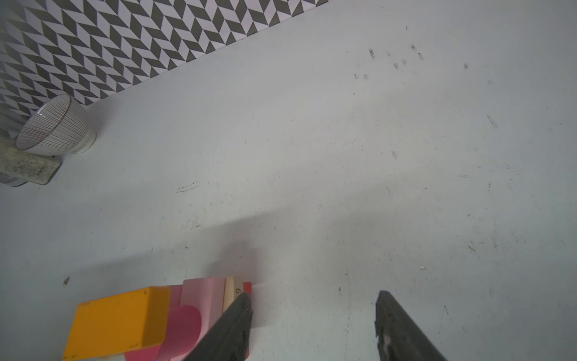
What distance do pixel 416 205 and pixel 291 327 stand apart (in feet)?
0.513

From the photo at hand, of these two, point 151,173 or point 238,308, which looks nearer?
point 238,308

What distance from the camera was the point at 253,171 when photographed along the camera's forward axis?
25.9 cm

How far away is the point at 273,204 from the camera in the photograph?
0.762 feet

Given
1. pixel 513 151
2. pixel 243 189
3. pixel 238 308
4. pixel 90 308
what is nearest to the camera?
pixel 238 308

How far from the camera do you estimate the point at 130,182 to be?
321mm

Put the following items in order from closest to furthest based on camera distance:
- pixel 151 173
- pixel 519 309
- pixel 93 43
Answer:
1. pixel 519 309
2. pixel 151 173
3. pixel 93 43

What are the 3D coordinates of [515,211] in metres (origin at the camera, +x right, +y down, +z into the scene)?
(0.169, 0.014, 0.166)

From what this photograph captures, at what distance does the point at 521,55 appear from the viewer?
21.8 centimetres

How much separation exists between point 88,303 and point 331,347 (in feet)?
0.556

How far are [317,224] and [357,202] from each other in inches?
1.82

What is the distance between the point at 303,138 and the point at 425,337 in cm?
22.4

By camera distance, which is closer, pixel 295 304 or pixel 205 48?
pixel 295 304

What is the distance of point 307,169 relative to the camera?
0.237 meters

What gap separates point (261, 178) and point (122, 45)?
1.352ft

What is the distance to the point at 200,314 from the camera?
0.487 ft

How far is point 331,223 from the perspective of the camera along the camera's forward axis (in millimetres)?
205

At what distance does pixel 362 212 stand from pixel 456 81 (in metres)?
0.179

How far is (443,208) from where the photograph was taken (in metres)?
0.182

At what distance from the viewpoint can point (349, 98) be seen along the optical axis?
261 mm

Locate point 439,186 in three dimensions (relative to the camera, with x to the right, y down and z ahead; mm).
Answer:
(121, -5, 190)

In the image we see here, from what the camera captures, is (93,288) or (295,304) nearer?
(295,304)

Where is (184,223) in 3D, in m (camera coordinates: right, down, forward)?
(-0.163, 0.039, 0.259)
